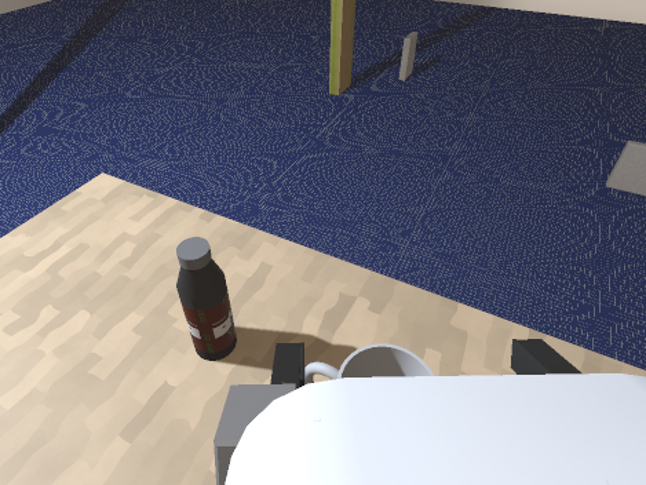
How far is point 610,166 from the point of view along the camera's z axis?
2.00m

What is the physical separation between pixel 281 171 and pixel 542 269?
110.4 centimetres

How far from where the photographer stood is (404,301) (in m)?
0.54

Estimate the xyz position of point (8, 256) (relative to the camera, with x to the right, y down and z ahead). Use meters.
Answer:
(-0.435, 0.019, 0.580)

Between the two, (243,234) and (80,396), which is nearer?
(80,396)

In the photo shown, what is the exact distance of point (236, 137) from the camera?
84.74 inches

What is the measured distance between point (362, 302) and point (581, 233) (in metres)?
1.46

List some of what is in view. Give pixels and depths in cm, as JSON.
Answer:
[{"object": "bottle", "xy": [205, 301], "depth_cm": 40.7}]

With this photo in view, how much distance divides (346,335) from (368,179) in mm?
1456

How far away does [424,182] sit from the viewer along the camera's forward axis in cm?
188.9

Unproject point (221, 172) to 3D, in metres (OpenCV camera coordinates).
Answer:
(-0.465, -0.318, 1.919)

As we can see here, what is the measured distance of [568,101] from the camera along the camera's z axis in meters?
2.49

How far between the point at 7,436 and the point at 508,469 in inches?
19.59

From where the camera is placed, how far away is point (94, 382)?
17.85 inches

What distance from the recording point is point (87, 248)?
0.59m

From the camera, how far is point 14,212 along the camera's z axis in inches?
66.61
